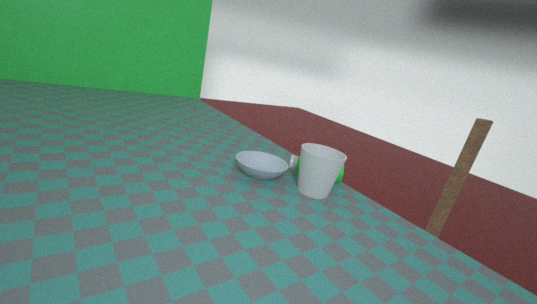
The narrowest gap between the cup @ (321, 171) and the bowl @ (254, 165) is 22 millimetres.
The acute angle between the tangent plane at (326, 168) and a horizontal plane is 81 deg.
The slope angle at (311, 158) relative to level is 81 deg.
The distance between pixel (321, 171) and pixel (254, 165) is 151 millimetres.
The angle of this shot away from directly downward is 72 deg.
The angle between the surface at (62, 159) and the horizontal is 0 deg.
